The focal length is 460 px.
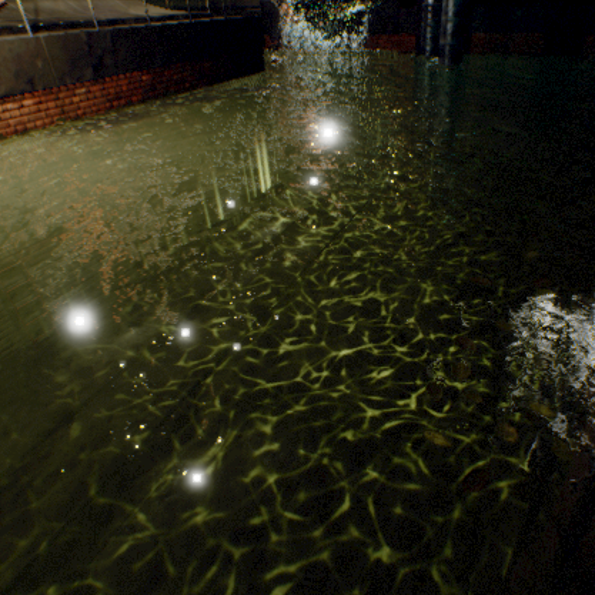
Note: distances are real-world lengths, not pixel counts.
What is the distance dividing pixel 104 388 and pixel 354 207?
9226 millimetres

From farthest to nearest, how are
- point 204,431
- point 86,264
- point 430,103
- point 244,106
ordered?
point 430,103 > point 244,106 > point 86,264 > point 204,431

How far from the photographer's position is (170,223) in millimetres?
10539

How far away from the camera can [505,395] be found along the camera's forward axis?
280 inches

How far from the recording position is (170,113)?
1003 cm

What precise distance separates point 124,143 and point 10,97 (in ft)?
6.94

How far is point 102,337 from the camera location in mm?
8789

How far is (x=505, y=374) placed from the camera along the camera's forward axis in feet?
24.7

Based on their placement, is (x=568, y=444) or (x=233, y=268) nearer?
(x=568, y=444)

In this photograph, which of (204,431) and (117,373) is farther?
(117,373)

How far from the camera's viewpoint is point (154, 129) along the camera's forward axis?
973cm

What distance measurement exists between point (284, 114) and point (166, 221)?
991cm

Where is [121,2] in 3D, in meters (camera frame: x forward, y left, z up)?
(10.92, 3.75, 6.45)

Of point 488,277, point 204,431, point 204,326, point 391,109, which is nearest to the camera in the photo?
point 204,431

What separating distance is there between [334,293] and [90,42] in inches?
252

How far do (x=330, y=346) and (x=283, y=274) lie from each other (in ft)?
8.90

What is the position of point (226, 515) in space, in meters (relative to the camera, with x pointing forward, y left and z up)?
(6.28, 0.95, -2.99)

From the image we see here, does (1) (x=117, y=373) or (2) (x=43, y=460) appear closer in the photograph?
(2) (x=43, y=460)

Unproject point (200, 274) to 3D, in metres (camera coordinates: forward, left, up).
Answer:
(10.70, 2.12, 0.49)

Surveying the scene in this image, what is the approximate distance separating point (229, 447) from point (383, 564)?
2.94 meters

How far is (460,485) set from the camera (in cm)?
597

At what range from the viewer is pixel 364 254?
12194 mm

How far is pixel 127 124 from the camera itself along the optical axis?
9.13 metres
